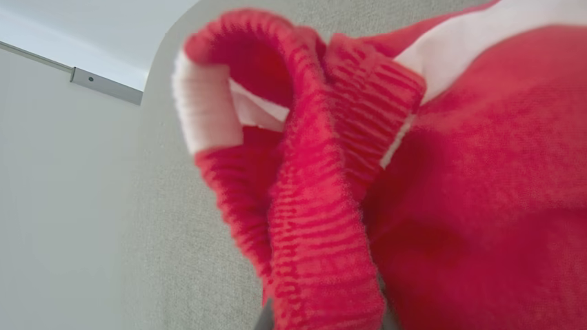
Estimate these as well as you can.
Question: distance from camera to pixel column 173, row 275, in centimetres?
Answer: 34.6 centimetres.

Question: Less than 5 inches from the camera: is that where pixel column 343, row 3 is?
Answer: No.

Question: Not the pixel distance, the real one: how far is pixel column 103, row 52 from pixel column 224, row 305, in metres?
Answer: 0.879 metres.

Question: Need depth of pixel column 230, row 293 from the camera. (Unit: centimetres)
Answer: 25.8 centimetres.

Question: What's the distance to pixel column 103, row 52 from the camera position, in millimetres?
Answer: 943 millimetres.

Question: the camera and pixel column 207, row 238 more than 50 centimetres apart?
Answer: No.

